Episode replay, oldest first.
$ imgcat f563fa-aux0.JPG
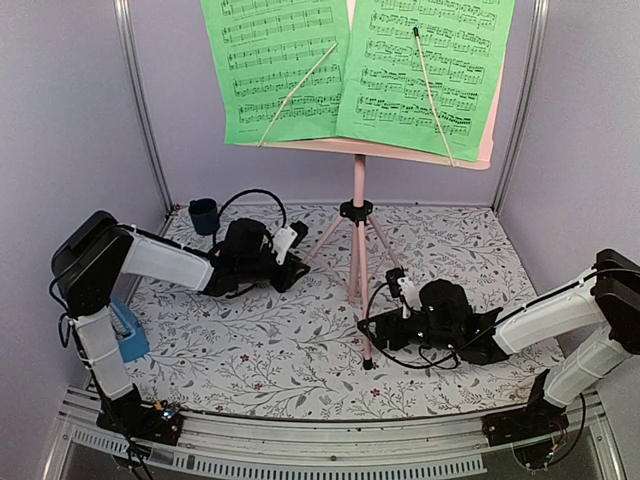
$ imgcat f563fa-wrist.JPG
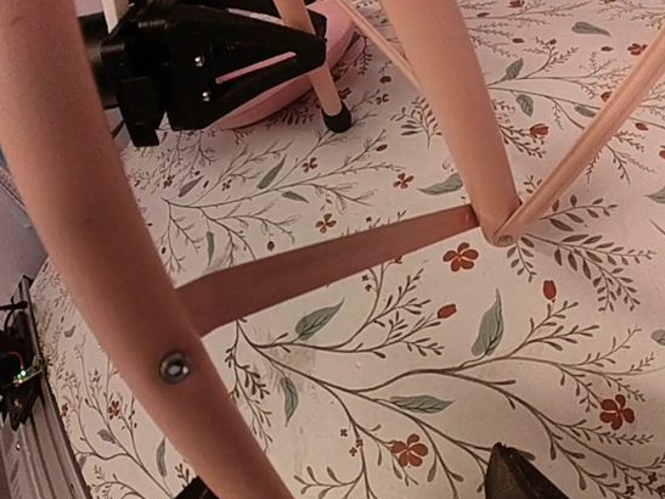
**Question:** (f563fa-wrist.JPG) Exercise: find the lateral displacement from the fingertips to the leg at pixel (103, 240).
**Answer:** 31mm to the left

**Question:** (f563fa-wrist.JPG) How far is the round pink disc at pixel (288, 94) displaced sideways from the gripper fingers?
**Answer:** 62mm to the left

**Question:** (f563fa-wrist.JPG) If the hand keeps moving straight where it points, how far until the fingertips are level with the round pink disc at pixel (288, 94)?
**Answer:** 303mm

